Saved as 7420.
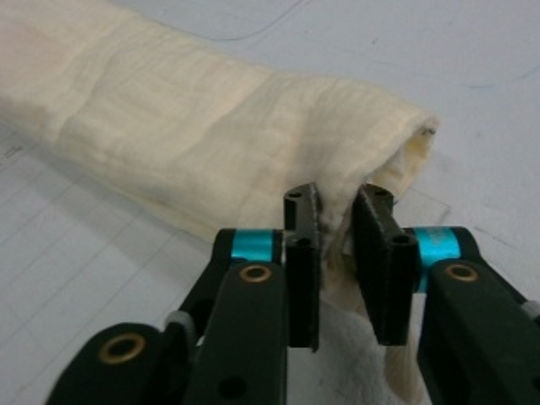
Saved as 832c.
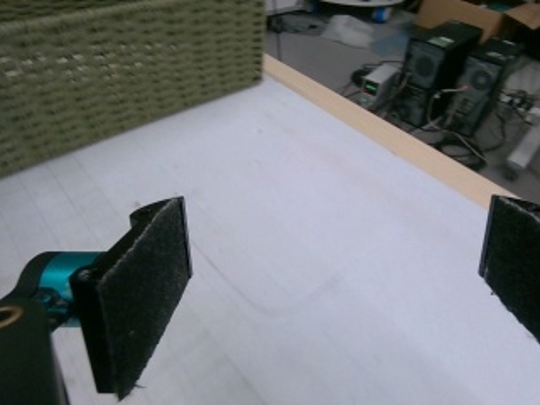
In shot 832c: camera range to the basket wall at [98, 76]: 0.349 meters.
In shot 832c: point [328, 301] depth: 0.260 meters.
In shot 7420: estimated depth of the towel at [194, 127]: 0.135 meters.
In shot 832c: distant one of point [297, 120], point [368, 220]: Point [297, 120].
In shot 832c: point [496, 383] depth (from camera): 0.220 meters.
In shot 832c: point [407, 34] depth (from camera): 2.454 meters.
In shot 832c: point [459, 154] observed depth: 1.476 meters.
